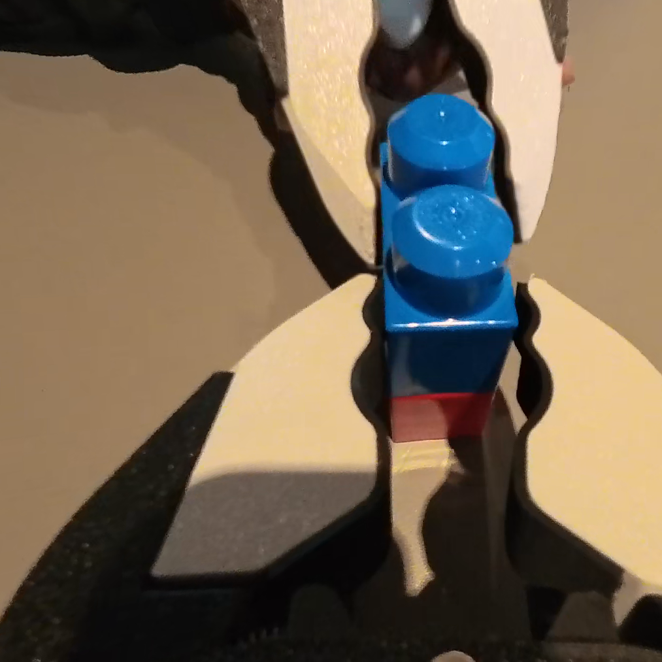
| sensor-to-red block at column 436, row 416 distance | 159 millimeters |
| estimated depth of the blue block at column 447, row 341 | 121 millimeters |
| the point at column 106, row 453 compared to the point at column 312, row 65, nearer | The point at column 312, row 65 |
